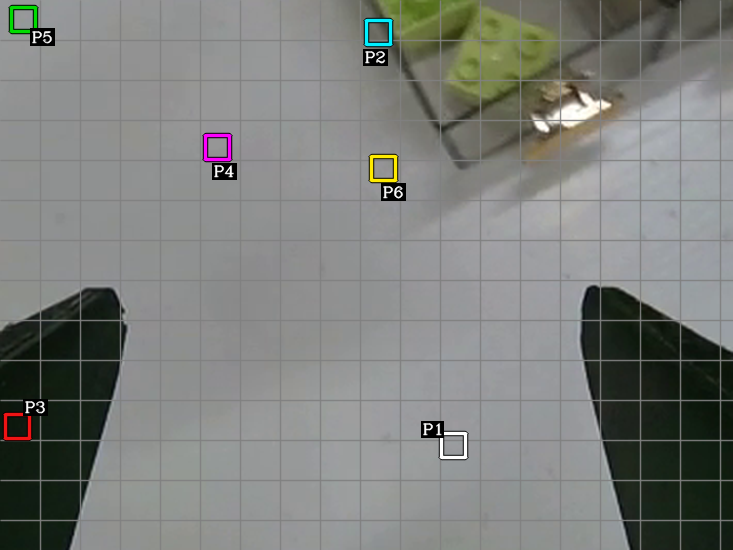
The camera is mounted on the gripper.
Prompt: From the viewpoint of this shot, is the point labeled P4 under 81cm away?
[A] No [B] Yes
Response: [B] Yes

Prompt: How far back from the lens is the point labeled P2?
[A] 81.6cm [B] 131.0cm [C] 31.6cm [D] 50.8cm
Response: [C] 31.6cm

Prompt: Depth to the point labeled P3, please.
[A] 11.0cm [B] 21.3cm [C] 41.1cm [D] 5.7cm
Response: [A] 11.0cm

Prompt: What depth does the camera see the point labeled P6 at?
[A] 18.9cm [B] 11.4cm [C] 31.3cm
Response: [C] 31.3cm

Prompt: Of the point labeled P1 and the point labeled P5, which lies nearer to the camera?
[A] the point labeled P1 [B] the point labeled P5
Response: [A] the point labeled P1

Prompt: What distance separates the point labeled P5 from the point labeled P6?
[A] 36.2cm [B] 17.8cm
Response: [B] 17.8cm

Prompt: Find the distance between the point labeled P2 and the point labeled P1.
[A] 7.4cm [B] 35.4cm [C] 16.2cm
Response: [C] 16.2cm

